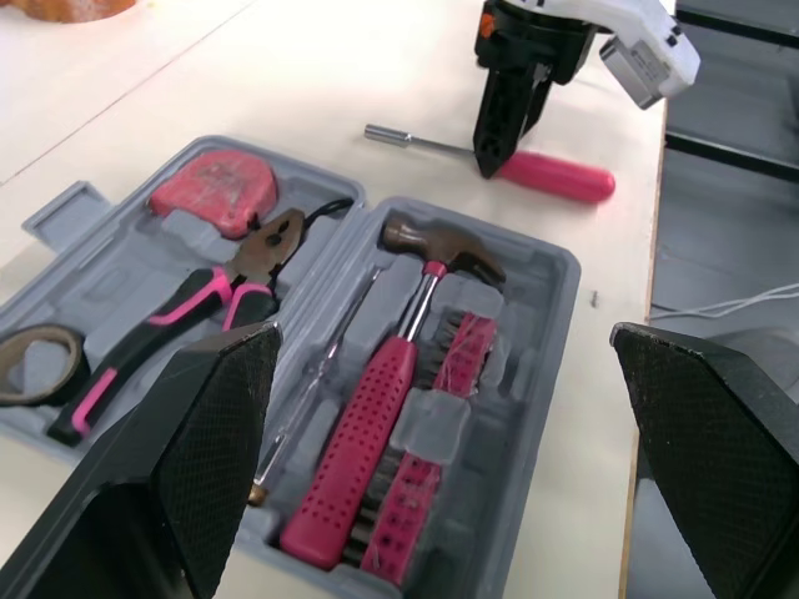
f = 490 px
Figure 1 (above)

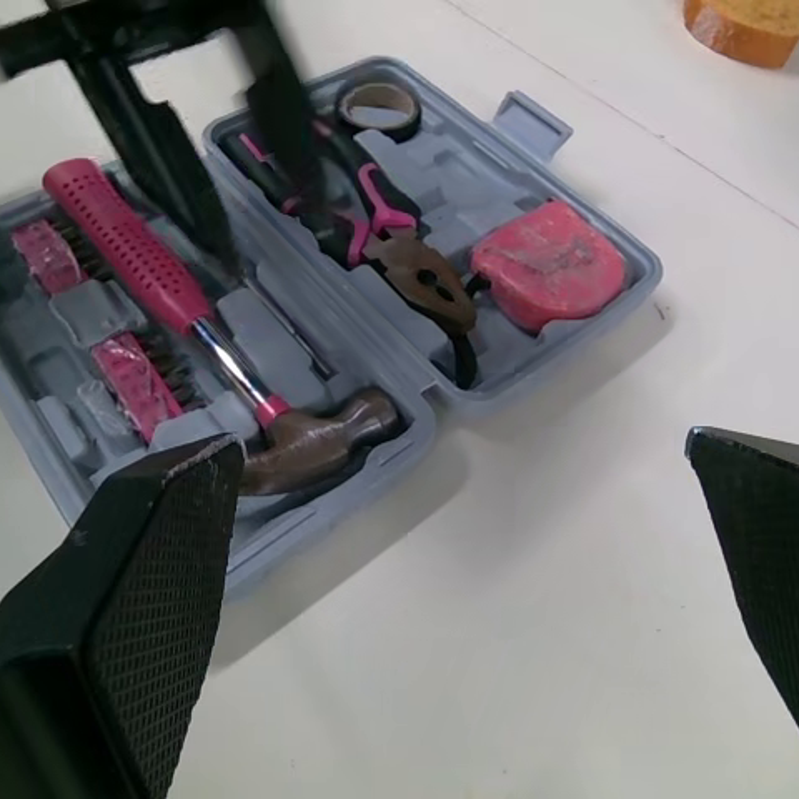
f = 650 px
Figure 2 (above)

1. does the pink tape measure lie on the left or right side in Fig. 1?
Left
